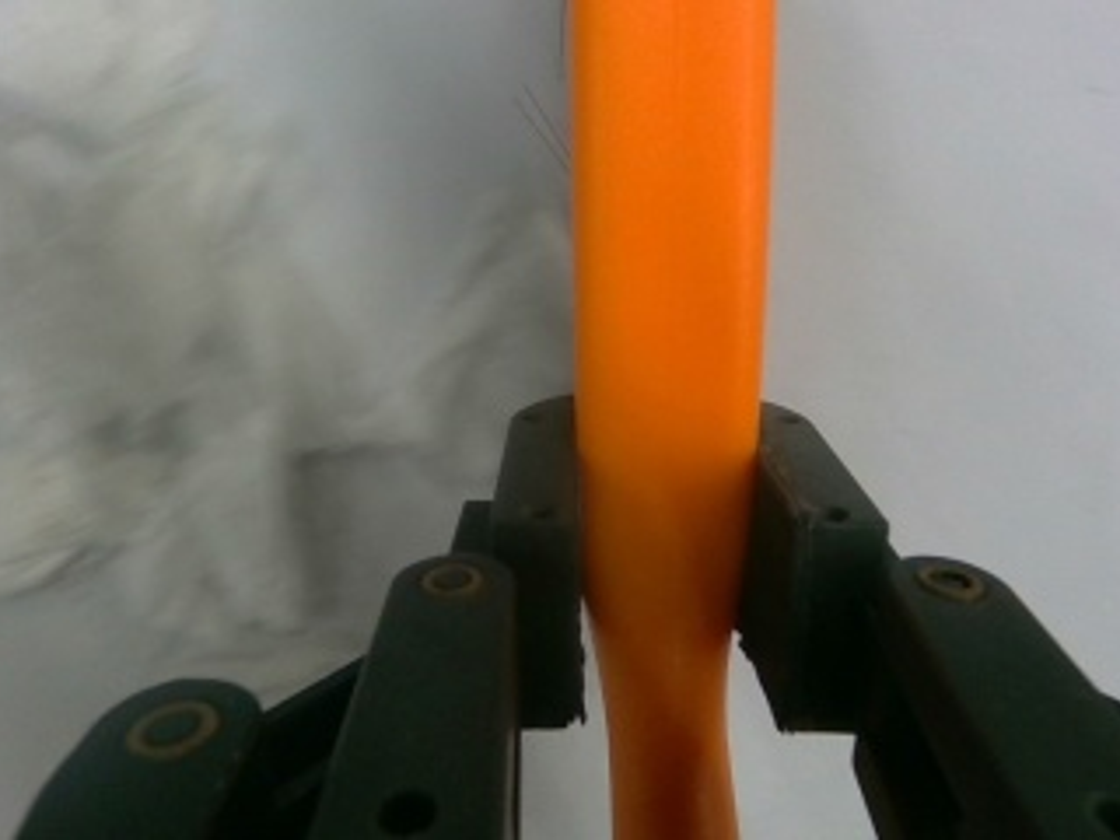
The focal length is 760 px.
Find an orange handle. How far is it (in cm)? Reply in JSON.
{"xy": [673, 57], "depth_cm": 7.8}
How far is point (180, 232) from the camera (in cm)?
13.5
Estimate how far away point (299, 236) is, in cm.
14.2
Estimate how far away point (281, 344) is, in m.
0.142
